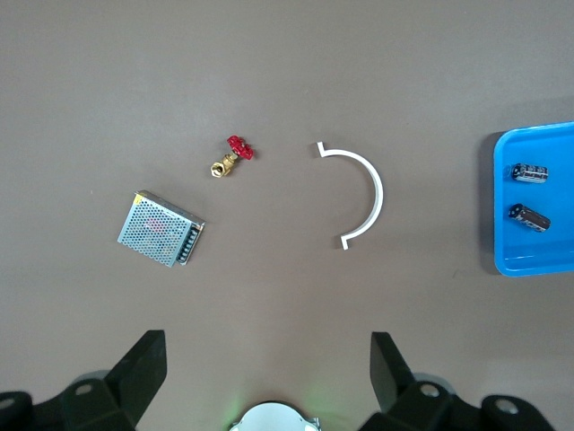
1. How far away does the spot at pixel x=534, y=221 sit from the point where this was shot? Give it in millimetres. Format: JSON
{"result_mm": 611}
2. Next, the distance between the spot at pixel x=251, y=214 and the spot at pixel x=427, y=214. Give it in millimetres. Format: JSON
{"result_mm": 325}
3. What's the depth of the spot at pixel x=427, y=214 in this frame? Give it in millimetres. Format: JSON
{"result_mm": 641}
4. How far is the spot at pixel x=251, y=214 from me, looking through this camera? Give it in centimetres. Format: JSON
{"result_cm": 64.8}
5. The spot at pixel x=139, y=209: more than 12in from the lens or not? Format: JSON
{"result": true}
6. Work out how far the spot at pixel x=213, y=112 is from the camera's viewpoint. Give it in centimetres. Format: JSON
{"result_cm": 61.2}
